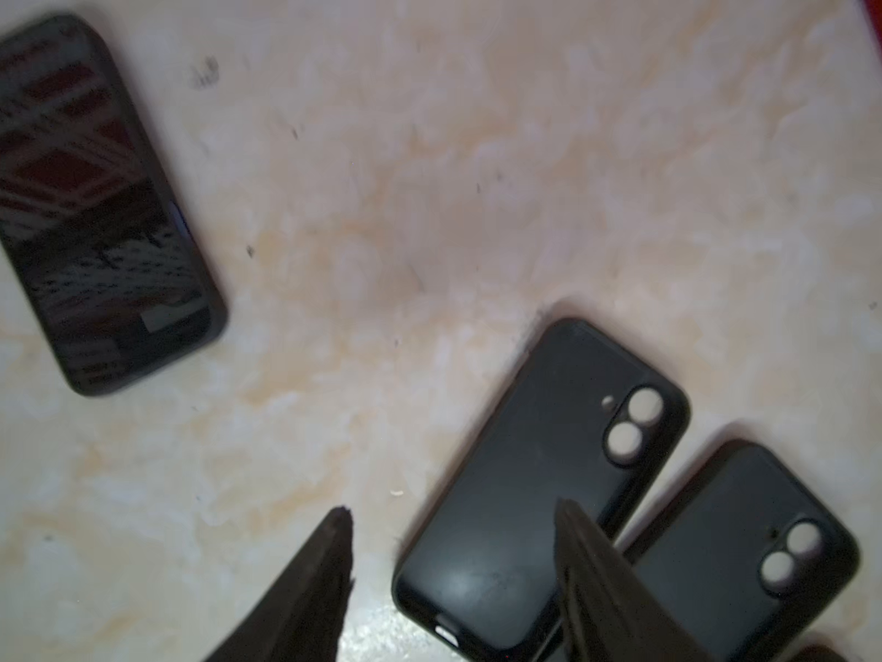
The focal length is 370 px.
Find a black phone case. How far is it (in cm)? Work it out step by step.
Position in the image: (698, 555)
Edges: (680, 493), (809, 622)
Span in pixels = sqrt((809 - 680)^2 + (622 - 493)^2) = 182 px
Real span ≈ 8.2 cm
Distance = focal length * real span / span in pixels = 370 * 8.2 / 182 = 16.7 cm
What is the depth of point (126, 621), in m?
0.173
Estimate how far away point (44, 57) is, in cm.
15.9
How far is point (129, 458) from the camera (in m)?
0.173
